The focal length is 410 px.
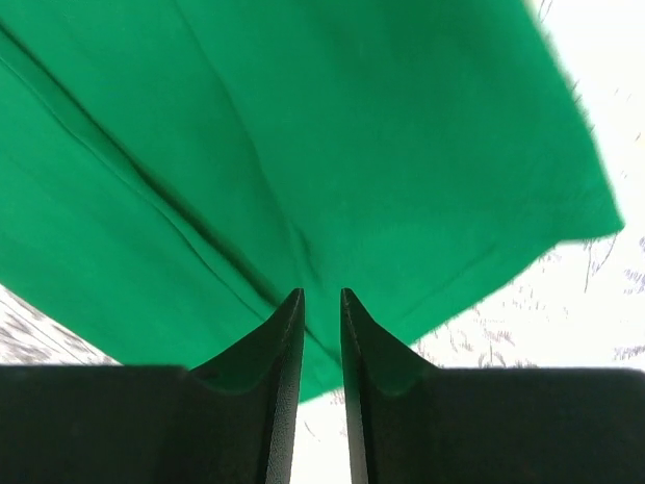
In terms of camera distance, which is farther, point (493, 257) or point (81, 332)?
point (81, 332)

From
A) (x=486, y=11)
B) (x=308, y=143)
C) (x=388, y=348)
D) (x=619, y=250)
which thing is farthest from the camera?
(x=619, y=250)

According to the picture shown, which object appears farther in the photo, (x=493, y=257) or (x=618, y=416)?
(x=493, y=257)

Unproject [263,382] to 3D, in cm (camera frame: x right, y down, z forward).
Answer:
(-1.0, 2.3, 6.6)

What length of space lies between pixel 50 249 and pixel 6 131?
56mm

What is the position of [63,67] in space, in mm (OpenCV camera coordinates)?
(-94, -63, 147)

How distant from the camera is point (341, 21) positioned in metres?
0.13

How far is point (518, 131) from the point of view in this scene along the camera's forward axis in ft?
0.50

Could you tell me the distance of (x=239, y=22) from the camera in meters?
0.13

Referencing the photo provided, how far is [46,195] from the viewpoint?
17.6cm

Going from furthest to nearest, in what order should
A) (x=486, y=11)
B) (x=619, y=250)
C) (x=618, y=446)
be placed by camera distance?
(x=619, y=250) > (x=486, y=11) > (x=618, y=446)

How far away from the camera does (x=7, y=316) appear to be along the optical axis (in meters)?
0.23

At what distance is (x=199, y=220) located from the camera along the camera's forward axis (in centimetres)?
18.2

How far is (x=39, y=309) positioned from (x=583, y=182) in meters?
0.27

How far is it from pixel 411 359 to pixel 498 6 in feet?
0.38

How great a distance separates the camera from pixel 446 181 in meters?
0.17

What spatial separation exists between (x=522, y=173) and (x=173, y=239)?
15.2 centimetres

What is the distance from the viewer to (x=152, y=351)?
234 millimetres

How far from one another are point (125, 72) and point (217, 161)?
4.5 cm

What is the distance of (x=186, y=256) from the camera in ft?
0.63

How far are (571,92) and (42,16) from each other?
0.607 ft

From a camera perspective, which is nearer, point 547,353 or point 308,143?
point 308,143

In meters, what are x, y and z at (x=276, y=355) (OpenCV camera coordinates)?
(-0.010, 0.024, 0.085)
